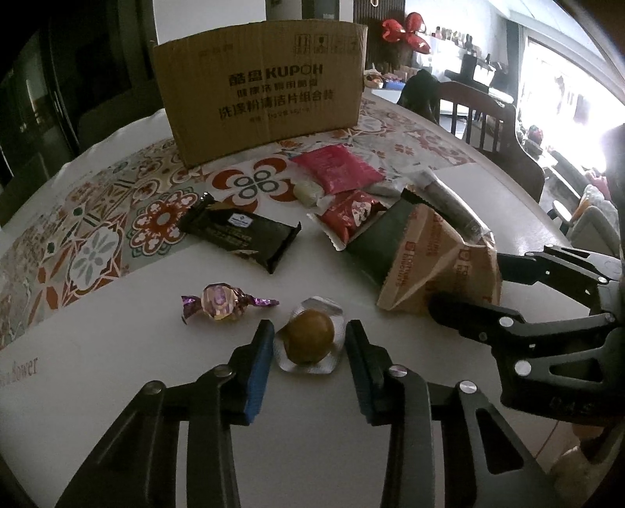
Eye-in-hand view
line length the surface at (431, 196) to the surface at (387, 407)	18.4 centimetres.
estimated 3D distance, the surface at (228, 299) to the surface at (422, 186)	18.4 centimetres.
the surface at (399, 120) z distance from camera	31.3 centimetres.
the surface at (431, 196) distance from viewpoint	18.9 centimetres.
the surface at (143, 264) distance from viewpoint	15.4 centimetres.
